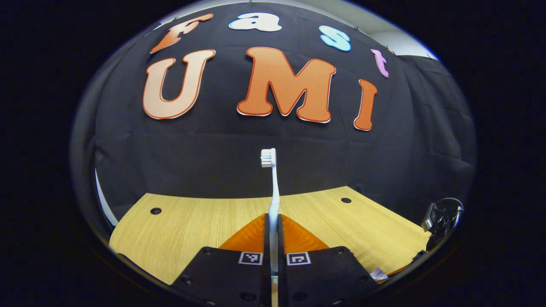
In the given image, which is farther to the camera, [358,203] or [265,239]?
[358,203]

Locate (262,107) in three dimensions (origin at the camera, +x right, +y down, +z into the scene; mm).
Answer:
(-35, -192, 451)

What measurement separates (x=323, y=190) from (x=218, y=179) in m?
0.539

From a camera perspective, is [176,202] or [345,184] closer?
[176,202]

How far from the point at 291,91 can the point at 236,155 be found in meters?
0.343

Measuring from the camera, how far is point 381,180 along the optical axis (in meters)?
0.734

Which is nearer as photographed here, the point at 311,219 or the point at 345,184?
the point at 311,219

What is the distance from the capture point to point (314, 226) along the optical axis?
39.1 cm

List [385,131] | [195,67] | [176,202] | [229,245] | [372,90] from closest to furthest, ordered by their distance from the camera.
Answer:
[229,245], [195,67], [176,202], [372,90], [385,131]

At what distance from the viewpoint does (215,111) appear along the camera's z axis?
0.415m

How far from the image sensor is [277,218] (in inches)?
5.23

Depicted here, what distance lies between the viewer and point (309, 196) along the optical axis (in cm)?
60.9

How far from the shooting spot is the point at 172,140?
40.0cm

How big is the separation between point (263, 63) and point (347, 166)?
697mm

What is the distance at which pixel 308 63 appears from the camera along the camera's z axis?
423 millimetres

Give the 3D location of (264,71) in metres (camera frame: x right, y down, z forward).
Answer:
(-0.031, -0.339, 0.399)

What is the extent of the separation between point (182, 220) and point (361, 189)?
3.458ft

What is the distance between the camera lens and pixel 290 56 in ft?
1.297

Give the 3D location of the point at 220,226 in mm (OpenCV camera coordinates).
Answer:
(-173, 268, 367)

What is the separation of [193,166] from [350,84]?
2.740 feet

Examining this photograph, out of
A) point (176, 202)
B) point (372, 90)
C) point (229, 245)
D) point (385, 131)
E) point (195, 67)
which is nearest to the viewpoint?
point (229, 245)

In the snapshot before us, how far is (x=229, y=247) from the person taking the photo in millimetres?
71

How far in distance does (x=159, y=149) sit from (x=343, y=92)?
2.779 feet
